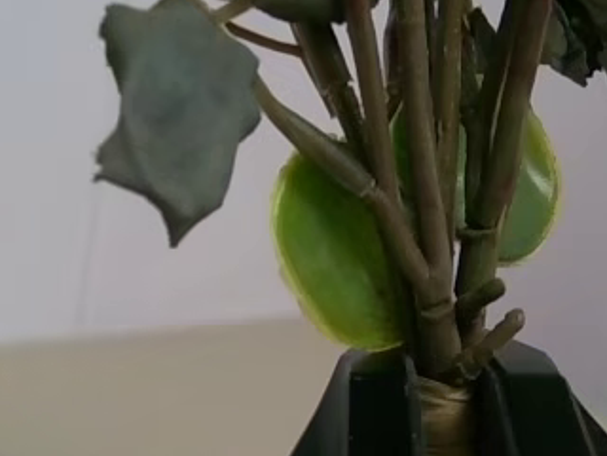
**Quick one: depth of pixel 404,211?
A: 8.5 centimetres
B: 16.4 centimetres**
A

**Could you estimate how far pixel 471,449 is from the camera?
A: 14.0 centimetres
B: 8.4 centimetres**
B

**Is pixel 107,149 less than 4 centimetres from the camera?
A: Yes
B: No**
B

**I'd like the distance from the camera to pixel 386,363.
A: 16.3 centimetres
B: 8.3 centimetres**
B

